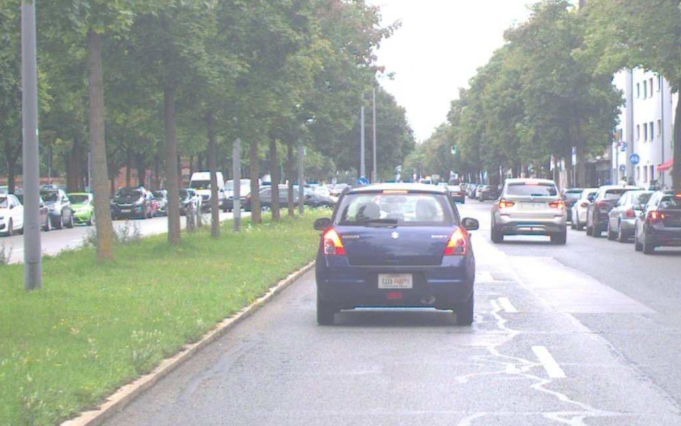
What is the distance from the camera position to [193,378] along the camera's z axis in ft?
56.4

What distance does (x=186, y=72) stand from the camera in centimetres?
3829

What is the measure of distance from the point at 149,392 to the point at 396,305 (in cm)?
843

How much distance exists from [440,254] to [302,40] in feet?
57.8

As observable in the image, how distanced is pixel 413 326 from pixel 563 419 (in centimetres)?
906

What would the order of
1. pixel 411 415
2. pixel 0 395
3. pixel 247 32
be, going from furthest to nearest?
pixel 247 32, pixel 411 415, pixel 0 395

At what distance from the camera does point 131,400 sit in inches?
582

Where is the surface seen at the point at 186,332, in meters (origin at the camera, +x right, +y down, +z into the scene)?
(-1.30, 1.00, 19.23)

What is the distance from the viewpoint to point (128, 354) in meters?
17.0

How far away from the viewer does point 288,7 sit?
4040 centimetres

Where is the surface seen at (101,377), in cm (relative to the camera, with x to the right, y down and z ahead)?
(-156, 107, 1492)

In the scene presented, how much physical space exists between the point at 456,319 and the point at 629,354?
5.37 metres

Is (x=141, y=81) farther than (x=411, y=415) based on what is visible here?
Yes

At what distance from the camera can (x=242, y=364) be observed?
60.1 feet

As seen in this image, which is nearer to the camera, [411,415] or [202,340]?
[411,415]

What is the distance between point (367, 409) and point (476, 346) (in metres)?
5.76

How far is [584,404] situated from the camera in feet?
49.2

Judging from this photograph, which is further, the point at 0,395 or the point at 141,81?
the point at 141,81

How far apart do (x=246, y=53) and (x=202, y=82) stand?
129 cm

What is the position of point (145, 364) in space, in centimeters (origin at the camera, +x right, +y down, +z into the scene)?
(-140, 108, 1634)

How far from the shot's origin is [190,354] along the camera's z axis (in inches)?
717

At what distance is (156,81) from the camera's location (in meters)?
39.2

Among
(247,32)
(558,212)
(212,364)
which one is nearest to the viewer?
(212,364)
